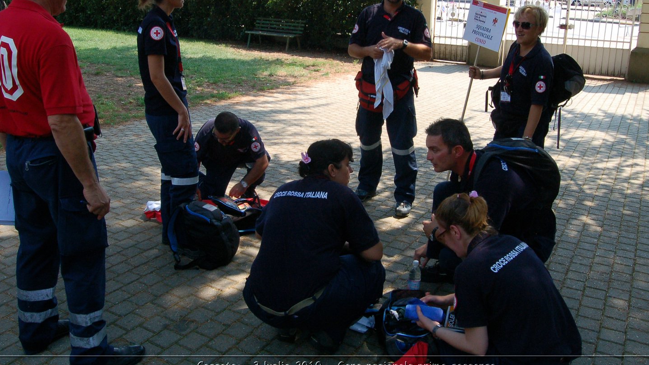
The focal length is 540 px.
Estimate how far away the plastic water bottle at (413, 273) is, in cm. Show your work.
Edges: (417, 260), (412, 289)
True size parallel to the image plane ≈ 20.4 cm
Size in pixels = √((417 − 412)² + (289 − 260)²) = 29 px
Distance from the camera = focal length × true size ÷ size in pixels = 540 × 20.4 ÷ 29 = 379.9 cm
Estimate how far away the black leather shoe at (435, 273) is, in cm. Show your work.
Edges: (421, 273), (452, 274)
True size parallel to the image plane ≈ 22.7 cm
Size in pixels = √((452 − 421)² + (274 − 273)²) = 31 px
Distance from the camera = focal length × true size ÷ size in pixels = 540 × 22.7 ÷ 31 = 395.4 cm
